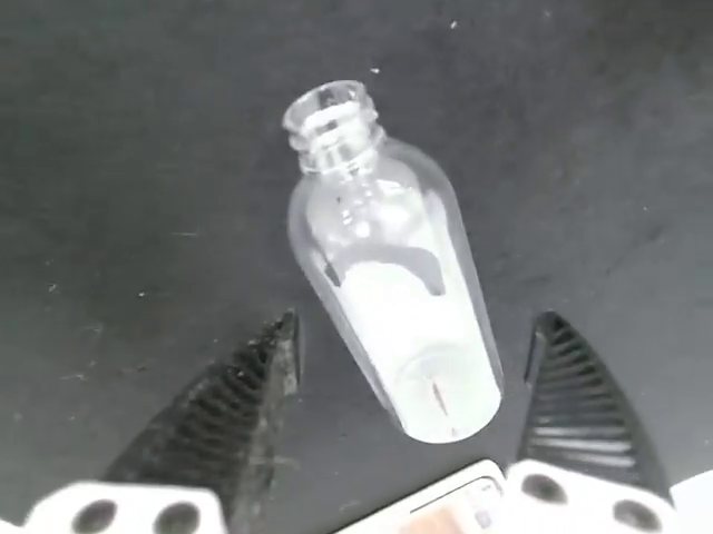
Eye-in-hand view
If I'm looking through this camera, how far away is point (559, 149) (inches)? Use a full sentence. -> The distance from the camera to point (559, 149) comes out to 6.2 inches.
point (692, 135) further than 20 inches from cam -> No.
Estimate the distance between the camera and point (287, 214). Give it in inches. Use a full sentence. -> The camera sees point (287, 214) at a depth of 5.8 inches.
